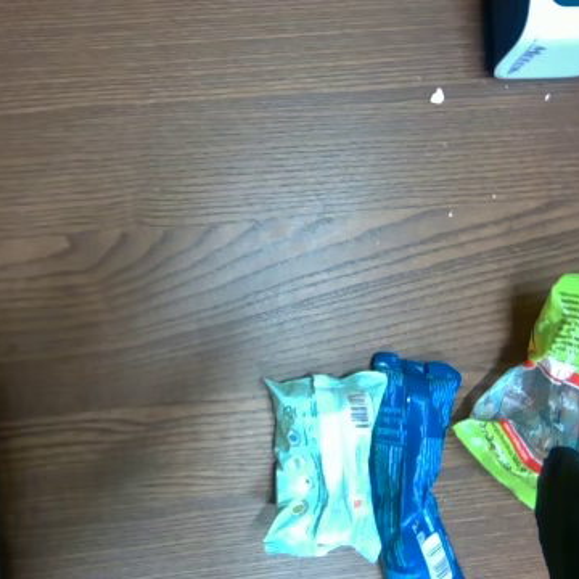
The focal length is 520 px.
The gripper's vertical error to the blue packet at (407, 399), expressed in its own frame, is 15.2 centimetres down.
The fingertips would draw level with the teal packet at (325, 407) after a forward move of 20.6 centimetres.
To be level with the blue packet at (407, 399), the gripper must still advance 21.8 centimetres.
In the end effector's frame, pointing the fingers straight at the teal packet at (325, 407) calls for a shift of 4.7 centimetres to the right and 14.9 centimetres down.
